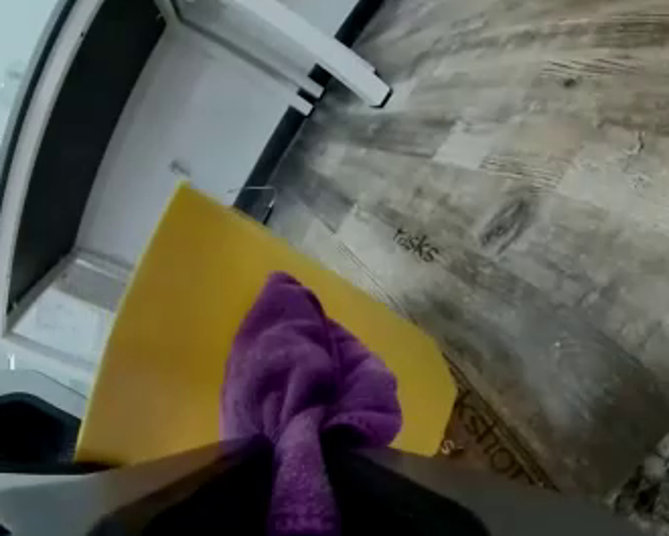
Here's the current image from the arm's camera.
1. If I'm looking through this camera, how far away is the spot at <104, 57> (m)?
Looks like 0.648 m.
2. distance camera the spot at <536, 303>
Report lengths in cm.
Around 26.1 cm.
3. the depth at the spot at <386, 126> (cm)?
65.9 cm, roughly.
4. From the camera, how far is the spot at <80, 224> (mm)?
It's 1152 mm away.
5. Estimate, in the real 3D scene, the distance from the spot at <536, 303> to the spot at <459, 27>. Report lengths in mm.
Roughly 657 mm in a straight line.
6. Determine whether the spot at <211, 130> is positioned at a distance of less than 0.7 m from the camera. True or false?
false
